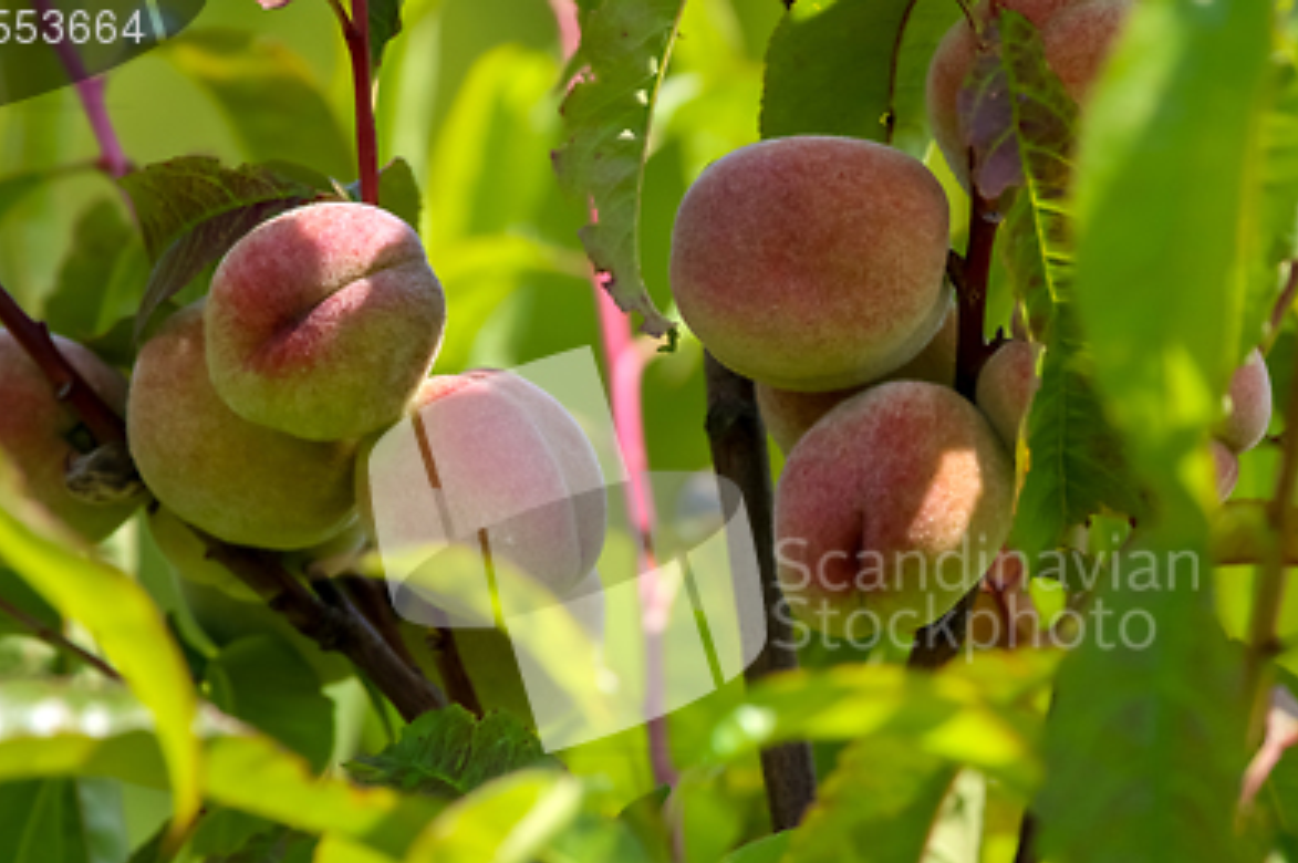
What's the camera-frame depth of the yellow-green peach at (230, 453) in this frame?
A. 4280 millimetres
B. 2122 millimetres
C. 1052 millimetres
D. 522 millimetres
D

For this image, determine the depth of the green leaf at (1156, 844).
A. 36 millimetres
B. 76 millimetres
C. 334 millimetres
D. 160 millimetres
C

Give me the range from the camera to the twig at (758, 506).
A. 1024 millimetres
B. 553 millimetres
B

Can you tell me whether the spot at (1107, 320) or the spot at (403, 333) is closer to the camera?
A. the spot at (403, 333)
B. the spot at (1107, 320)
B

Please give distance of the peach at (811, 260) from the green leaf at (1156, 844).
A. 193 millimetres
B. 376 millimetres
A

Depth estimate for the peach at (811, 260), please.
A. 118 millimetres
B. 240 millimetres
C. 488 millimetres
C

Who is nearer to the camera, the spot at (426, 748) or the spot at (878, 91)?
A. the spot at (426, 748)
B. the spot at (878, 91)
A

